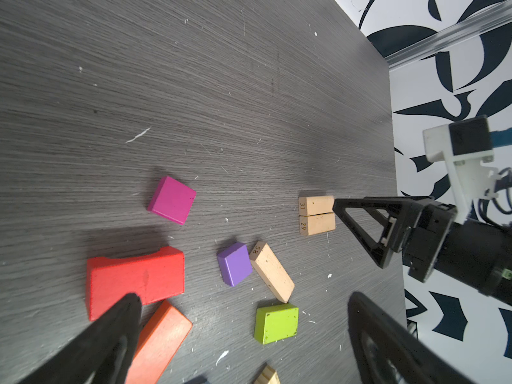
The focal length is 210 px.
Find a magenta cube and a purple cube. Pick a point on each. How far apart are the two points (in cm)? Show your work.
Magenta cube: at (173, 197), depth ≈ 17.9 cm
Purple cube: at (235, 263), depth ≈ 21.5 cm
Difference across the image ≈ 8.1 cm
Depth difference = 21.5 − 17.9 = 3.6 cm
Straight-line distance = √(difference across the image² + depth difference²) = √(8.1² + 3.6²) = 8.9 cm
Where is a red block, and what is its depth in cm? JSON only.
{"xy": [149, 276], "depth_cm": 15.0}
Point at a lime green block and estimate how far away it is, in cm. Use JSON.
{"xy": [275, 319], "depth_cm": 24.6}
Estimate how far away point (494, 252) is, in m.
0.175
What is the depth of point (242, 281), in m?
0.238
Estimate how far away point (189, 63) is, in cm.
21.6
